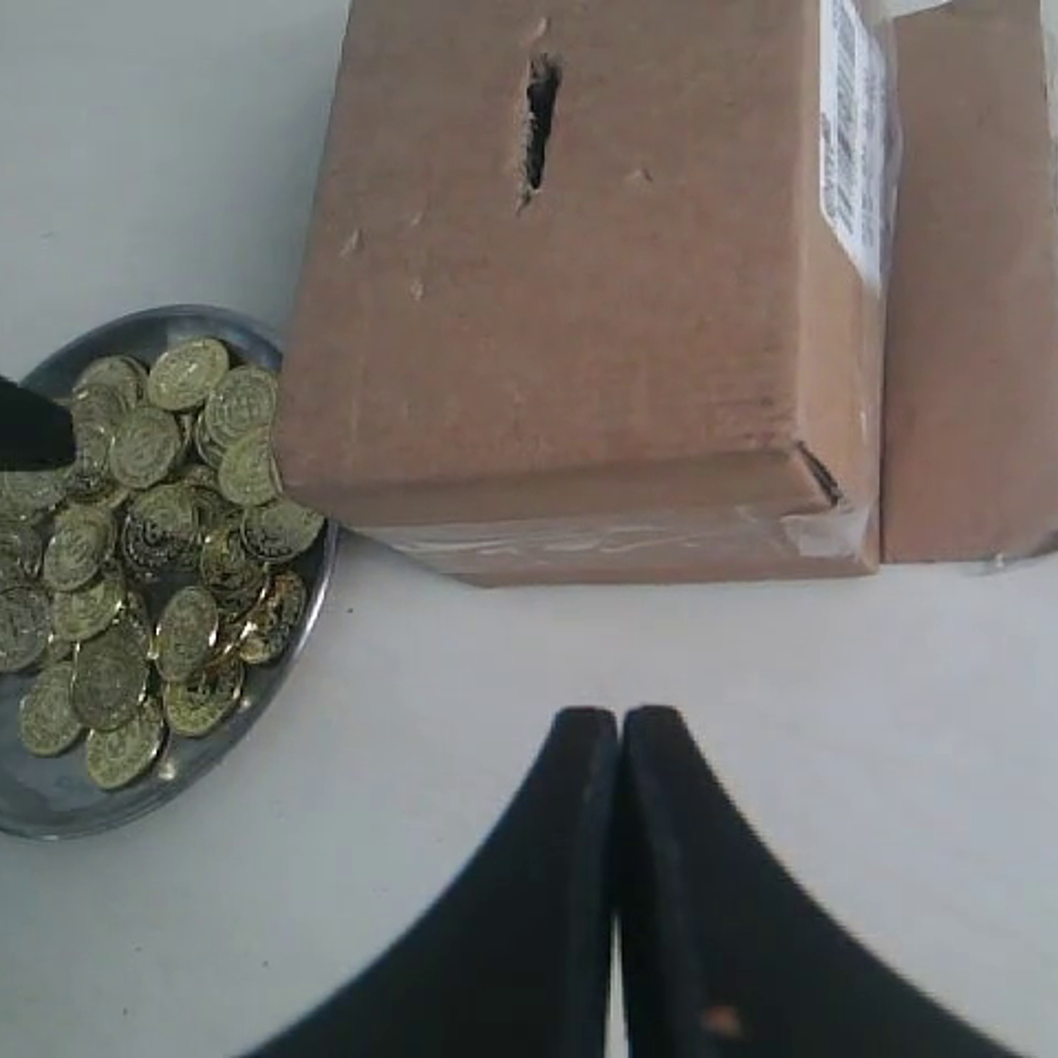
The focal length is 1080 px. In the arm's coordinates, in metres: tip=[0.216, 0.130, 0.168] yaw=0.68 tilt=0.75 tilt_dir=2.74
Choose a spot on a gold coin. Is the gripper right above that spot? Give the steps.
Gold coin: at (184, 375)
Going straight down, the gripper lands at: (891, 801)
Gap right in the picture ≈ -0.261 m
Gap up in the picture ≈ 0.159 m
Picture right, in the arm's axes = (cos(yaw), sin(yaw)) = (cos(0.68), sin(0.68)) = (0.778, 0.629)
Picture up, in the arm's axes = (-sin(yaw), cos(yaw)) = (-0.629, 0.778)
Move = gap right × picture right + gap up × picture up = -0.261 × (0.778, 0.629) + 0.159 × (-0.629, 0.778) = (-0.303, -0.040) m
New position = tip + move = (0.216, 0.130) + (-0.303, -0.040) = (-0.087, 0.090) m
Distance to move = √((-0.303)² + (-0.040)²) = 0.306 m
Lined up (within 0.02 m)? 0.306 ≥ 0.02, so no
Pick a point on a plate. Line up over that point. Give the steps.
Plate: at (27, 794)
Going straight down, the gripper lands at: (891, 801)
Gap right in the picture ≈ -0.304 m
Gap up in the picture ≈ 0.001 m
Picture right, in the arm's axes = (cos(yaw), sin(yaw)) = (cos(0.68), sin(0.68)) = (0.778, 0.629)
Picture up, in the arm's axes = (-sin(yaw), cos(yaw)) = (-0.629, 0.778)
Move = gap right × picture right + gap up × picture up = -0.304 × (0.778, 0.629) + 0.001 × (-0.629, 0.778) = (-0.237, -0.190) m
New position = tip + move = (0.216, 0.130) + (-0.237, -0.190) = (-0.021, -0.060) m
Distance to move = √((-0.237)² + (-0.190)²) = 0.304 m
Lined up already (within 0.02 m)? 0.304 ≥ 0.02, so no
